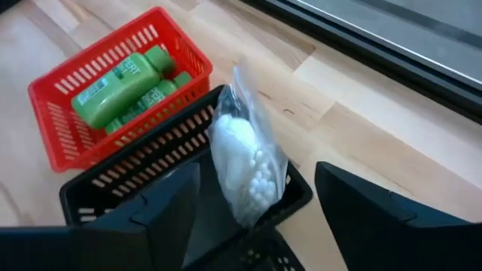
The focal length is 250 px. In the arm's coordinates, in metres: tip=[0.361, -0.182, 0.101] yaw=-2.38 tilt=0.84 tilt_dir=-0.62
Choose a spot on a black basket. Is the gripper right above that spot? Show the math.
Black basket: pixel (173, 146)
Spot straight below the gripper: (272, 196)
Error right in the picture ≈ -0.087 m
Error up in the picture ≈ 0.054 m
Picture right, in the arm's axes = (cos(yaw), sin(yaw)) = (cos(-2.38), sin(-2.38)) = (-0.724, -0.690)
Picture up, in the arm's axes = (-sin(yaw), cos(yaw)) = (0.690, -0.724)
Move = error right × picture right + error up × picture up = -0.087 × (-0.724, -0.690) + 0.054 × (0.690, -0.724) = (0.100, 0.021) m
Goal = tip + move = (0.361, -0.182) + (0.100, 0.021) = (0.461, -0.161) m
Length of the move = √(0.100² + 0.021²) = 0.102 m
Lined up (within 0.02 m)? 0.102 ≥ 0.02, so no
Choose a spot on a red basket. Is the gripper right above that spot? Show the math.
Red basket: pixel (79, 145)
Spot straight below the gripper: (272, 196)
Error right in the picture ≈ -0.183 m
Error up in the picture ≈ 0.061 m
Picture right, in the arm's axes = (cos(yaw), sin(yaw)) = (cos(-2.38), sin(-2.38)) = (-0.724, -0.690)
Picture up, in the arm's axes = (-sin(yaw), cos(yaw)) = (0.690, -0.724)
Move = error right × picture right + error up × picture up = -0.183 × (-0.724, -0.690) + 0.061 × (0.690, -0.724) = (0.175, 0.082) m
Goal = tip + move = (0.361, -0.182) + (0.175, 0.082) = (0.536, -0.100) m
Length of the move = √(0.175² + 0.082²) = 0.193 m
Lined up (within 0.02 m)? 0.193 ≥ 0.02, so no
